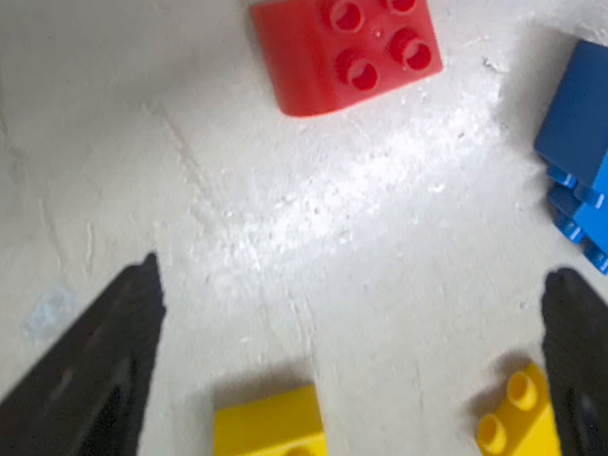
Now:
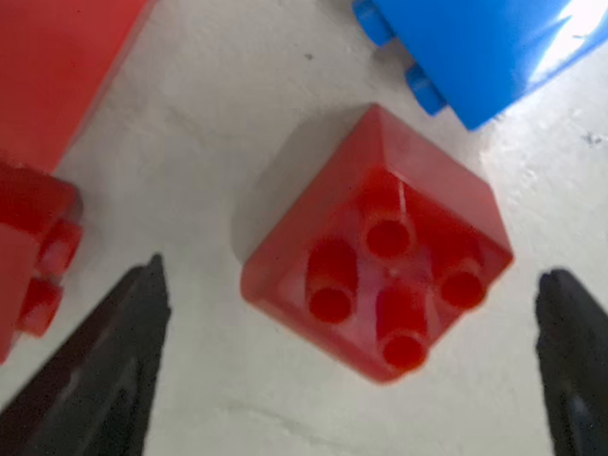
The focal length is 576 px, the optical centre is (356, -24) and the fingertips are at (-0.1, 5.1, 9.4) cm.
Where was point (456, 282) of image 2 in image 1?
[412, 57]
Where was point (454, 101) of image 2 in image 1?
out of view
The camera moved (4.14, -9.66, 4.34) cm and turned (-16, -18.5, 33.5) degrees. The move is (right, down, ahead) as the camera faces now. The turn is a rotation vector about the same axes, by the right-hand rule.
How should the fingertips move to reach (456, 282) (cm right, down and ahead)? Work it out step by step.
In image 1: (412, 57)
Lens distortion: small
Without the rotation = (412, 57) rotated by (16, 18.5, -33.5) degrees = (596, -204)
Disparity in y = -204 − 282 = -486 px
Pixels from centre = -204 − (-24) = -180 px
Depth = (focal length × move down − pixels from centre × move ahead) ÷ disparity = (576 × (-9.66) − (-180) × 4.34) ÷ (-486) = (-5564.16 − (-781.2)) ÷ (-486) = -4782.96 ÷ (-486) = 9.8 cm
Right of the camera ≈ 1.7 cm
Down from the camera ≈ 4.9 cm
From the fingertips = (right, down, depth) − fingertips = (1.7, 4.9, 9.8) − (-0.1, 5.1, 9.4) = (1.8, -0.2, 0.4) cm
Would closing now pinch that exact spot? yes
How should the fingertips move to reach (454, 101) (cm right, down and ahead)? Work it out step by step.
In image 1: out of view, so can't triangulate
Estimated depth ≈ 9.9 cm
Right of the camera = (x − centre x) × depth ÷ focal length = (454 − 356) × 9.9 ÷ 576 = 1.7 cm
Down from the camera = (y − centre y) × depth ÷ focal length = (101 − (-24)) × 9.9 ÷ 576 = 2.1 cm
From the fingertips = (right, down, depth) − fingertips = (1.7, 2.1, 9.9) − (-0.1, 5.1, 9.4) = (1.8, -3.0, 0.5) cm
Would closing now pinch that exact spot? no
